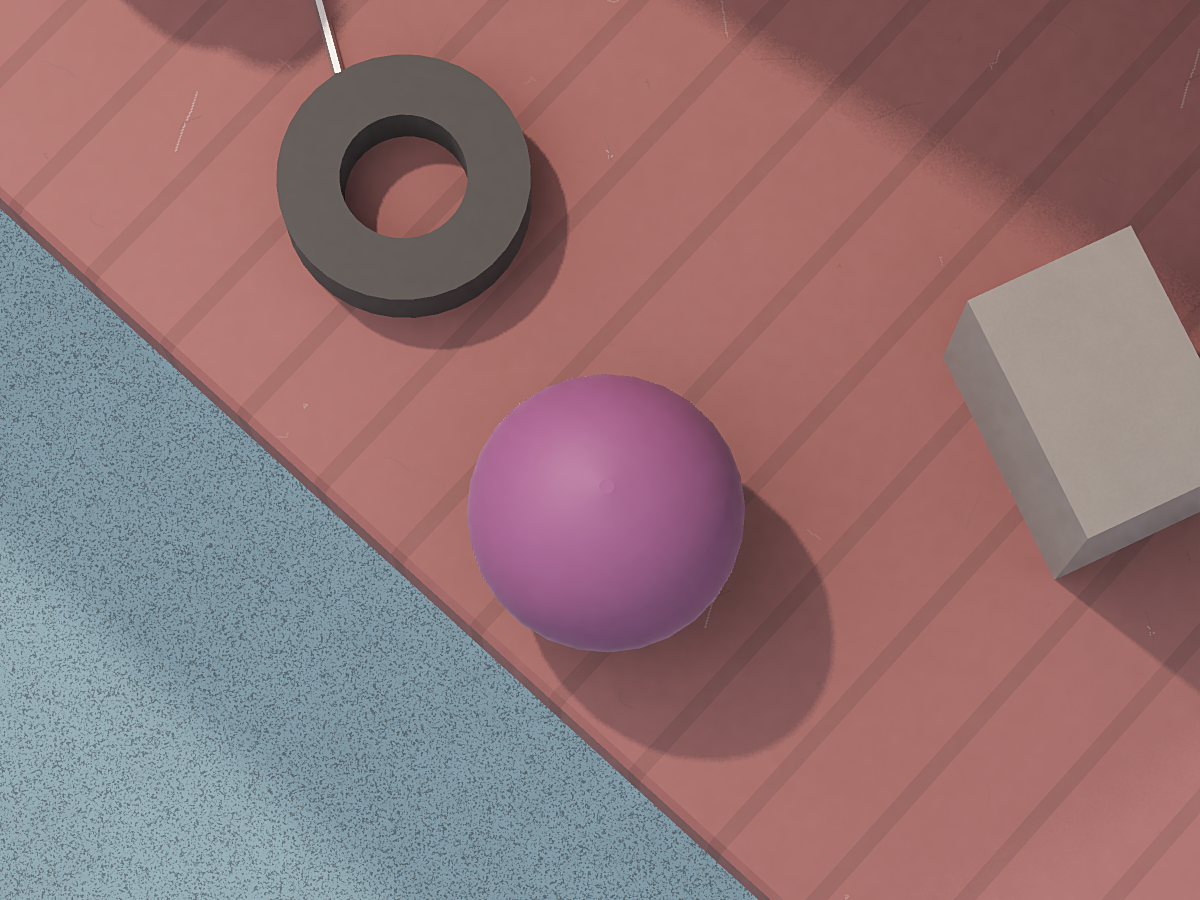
Q1. How far would I have to move to get from the block at (1085,399) to the spot at (607,561) in a straight line?
A. 3.8 centimeters
B. 11.9 centimeters
C. 21.1 centimeters
D. 6.7 centimeters
A1. B

Q2. Is the ball at (606,512) further back in the scene than the spot at (59,303)?
A. No
B. Yes
A2. A

Q3. What's the camera's distance to the block at (1085,399)?
A. 80.8 centimeters
B. 299.2 centimeters
C. 155.5 centimeters
A3. A

Q4. Measure the ball at (606,512) to the spot at (1094,225), straight line.
A. 29.1 centimeters
B. 51.3 centimeters
C. 16.5 centimeters
D. 9.4 centimeters
A4. C

Q5. Are the camera and the spot at (550,564) separated by more than 110 centimeters?
A. No
B. Yes
A5. A

Q6. Check which of the spot at (514,690) and the spot at (607,561) is farther from the camera.
A. the spot at (607,561)
B. the spot at (514,690)
A6. B

Q7. The spot at (59,303) and the spot at (570,376): distance?
A. 94.1 centimeters
B. 182.7 centimeters
A7. A

